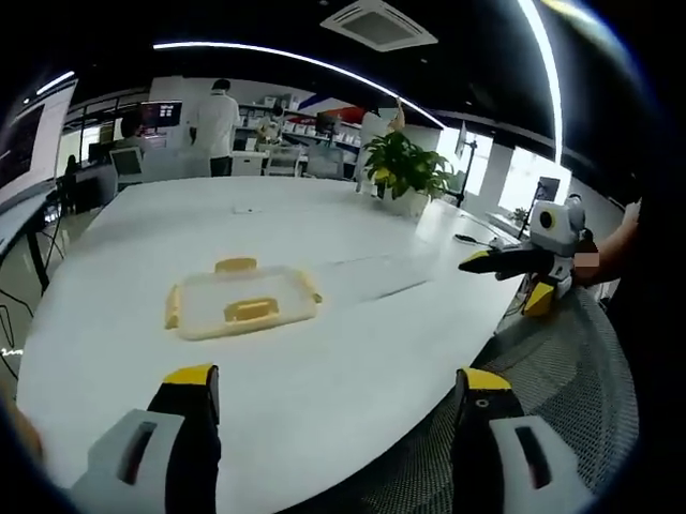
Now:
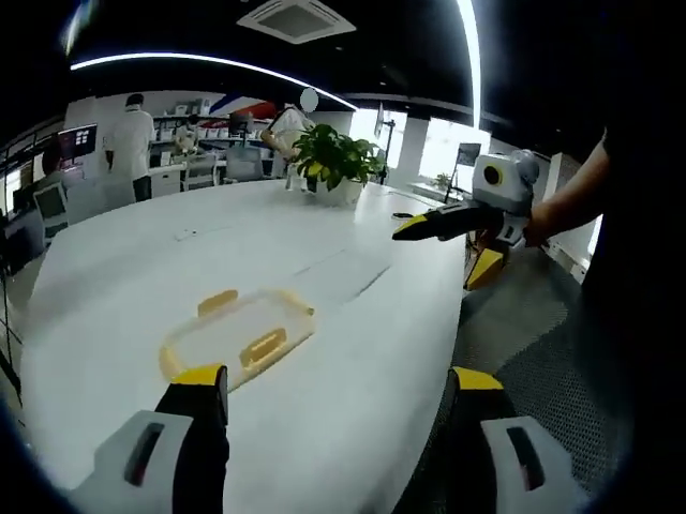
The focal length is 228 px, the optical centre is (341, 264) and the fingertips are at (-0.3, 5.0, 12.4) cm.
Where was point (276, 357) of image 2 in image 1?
[264, 325]
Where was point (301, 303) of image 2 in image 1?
[311, 287]
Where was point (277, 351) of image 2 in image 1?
[266, 319]
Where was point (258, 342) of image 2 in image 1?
[247, 303]
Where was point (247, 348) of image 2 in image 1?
[233, 304]
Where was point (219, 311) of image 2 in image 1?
[235, 274]
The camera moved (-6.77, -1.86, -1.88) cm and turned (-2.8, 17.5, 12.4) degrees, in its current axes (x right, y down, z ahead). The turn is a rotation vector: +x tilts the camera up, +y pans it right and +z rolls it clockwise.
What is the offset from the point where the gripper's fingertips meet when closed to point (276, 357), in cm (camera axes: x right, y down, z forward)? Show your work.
In image 1: (264, 325)
Lens distortion: small
Corrected for the turn = (264, 325) rotated by (2.8, -17.5, -12.4) degrees = (194, 347)
Disparity in x = 194 - 276 = -82 px
Pixels from centre = 194 - 341 = -147 px
Depth = (focal length * move right - pixels from centre * move ahead) / disparity = (228 * (-6.77) - (-147) * (-1.88)) / (-82) = (-1543.56 - 276.36) / (-82) = -1819.92 / (-82) = 22.2 cm
Right of the camera ≈ -7.0 cm
Down from the camera ≈ 9.9 cm
From the fingertips = (right, down, depth) - fingertips = (-7.0, 9.9, 22.2) - (-0.3, 5.0, 12.4) = (-6.7, 4.9, 9.8) cm
Would the fingertips close on that exact spot? no
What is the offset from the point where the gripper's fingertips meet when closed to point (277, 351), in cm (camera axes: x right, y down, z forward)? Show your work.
In image 1: (266, 319)
Lens distortion: small
Corrected for the turn = (266, 319) rotated by (2.8, -17.5, -12.4) degrees = (195, 340)
Disparity in x = 195 - 277 = -82 px
Pixels from centre = 195 - 341 = -146 px
Depth = (focal length * move right - pixels from centre * move ahead) / disparity = (228 * (-6.77) - (-146) * (-1.88)) / (-82) = (-1543.56 - 274.48) / (-82) = -1818.04 / (-82) = 22.2 cm
Right of the camera ≈ -6.8 cm
Down from the camera ≈ 9.2 cm
From the fingertips = (right, down, depth) - fingertips = (-6.8, 9.2, 22.2) - (-0.3, 5.0, 12.4) = (-6.5, 4.2, 9.8) cm
Would the fingertips close on that exact spot? no
